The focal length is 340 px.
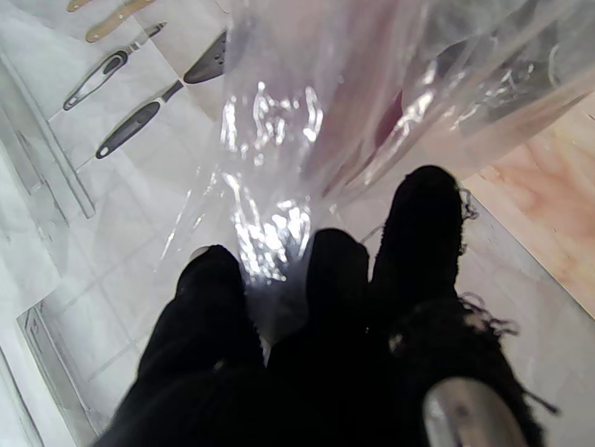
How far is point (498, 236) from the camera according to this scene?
1.558 feet

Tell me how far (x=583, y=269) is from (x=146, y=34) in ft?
2.49

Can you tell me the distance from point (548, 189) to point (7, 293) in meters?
0.79

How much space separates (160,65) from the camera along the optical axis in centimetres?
60.9

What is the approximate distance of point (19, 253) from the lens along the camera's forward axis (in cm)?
59.5

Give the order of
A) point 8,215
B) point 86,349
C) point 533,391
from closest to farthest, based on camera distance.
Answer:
point 533,391, point 86,349, point 8,215

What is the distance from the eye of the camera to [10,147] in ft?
2.10

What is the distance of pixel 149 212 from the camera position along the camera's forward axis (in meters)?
0.57

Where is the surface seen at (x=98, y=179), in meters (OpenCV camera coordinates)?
(-0.336, -0.075, 0.595)

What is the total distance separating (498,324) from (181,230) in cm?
48.9

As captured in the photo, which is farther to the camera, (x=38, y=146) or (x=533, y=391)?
(x=38, y=146)

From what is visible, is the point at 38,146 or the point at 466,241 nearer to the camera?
the point at 466,241

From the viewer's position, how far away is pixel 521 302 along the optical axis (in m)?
0.45

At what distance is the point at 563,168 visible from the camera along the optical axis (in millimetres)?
276

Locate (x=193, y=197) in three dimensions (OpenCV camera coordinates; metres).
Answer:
(-0.166, -0.041, 0.554)

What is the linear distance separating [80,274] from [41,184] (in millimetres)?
183

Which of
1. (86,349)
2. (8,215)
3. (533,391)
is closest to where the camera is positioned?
(533,391)

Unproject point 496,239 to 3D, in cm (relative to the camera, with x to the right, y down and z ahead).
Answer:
(29.0, 2.3, 47.4)

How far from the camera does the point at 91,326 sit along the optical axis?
547 mm

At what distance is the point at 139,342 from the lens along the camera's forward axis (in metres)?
0.53

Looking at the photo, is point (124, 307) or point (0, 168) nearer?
point (124, 307)

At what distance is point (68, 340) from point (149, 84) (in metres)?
0.44

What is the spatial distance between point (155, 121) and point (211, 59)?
0.471 ft
